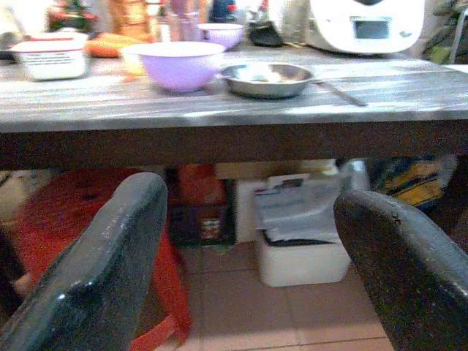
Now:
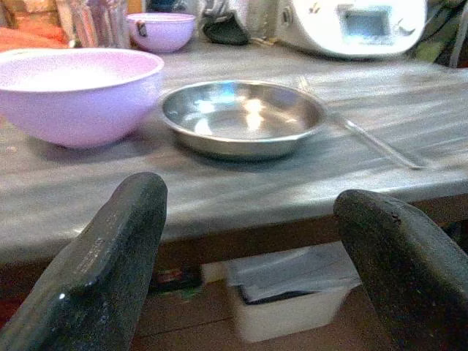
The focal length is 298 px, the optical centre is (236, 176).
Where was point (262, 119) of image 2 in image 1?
[278, 80]
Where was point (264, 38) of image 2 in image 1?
[296, 43]
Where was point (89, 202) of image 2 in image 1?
[187, 107]
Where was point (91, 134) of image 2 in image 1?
[186, 80]
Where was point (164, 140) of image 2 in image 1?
[221, 90]
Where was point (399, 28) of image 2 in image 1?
[399, 33]
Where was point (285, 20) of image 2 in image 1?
[310, 29]
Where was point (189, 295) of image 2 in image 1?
[225, 250]
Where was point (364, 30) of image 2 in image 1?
[371, 35]
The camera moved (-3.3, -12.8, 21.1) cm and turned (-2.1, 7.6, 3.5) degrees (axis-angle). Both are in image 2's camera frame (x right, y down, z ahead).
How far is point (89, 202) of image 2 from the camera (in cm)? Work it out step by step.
In image 1: (187, 107)
Lens distortion: small
Without the rotation = (187, 107) rotated by (2.1, -7.6, -3.5) degrees = (140, 97)
Shift in y = 97 − 202 = -105 px
Pixels from centre = 97 − 176 = -79 px
Depth = (focal length × move down − pixels from centre × move ahead) ÷ shift = (298 × (-12.8) − (-79) × 21.1) ÷ (-105) = (-3814.4 − (-1666.9)) ÷ (-105) = -2147.5 ÷ (-105) = 20.5 cm
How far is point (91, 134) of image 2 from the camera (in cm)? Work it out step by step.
In image 1: (186, 80)
Lens distortion: small
Without the rotation = (186, 80) rotated by (2.1, -7.6, -3.5) degrees = (137, 69)
Shift in y = 69 − 134 = -65 px
Pixels from centre = 69 − 176 = -107 px
Depth = (focal length × move down − pixels from centre × move ahead) ÷ shift = (298 × (-12.8) − (-107) × 21.1) ÷ (-65) = (-3814.4 − (-2257.7)) ÷ (-65) = -1556.7 ÷ (-65) = 23.9 cm
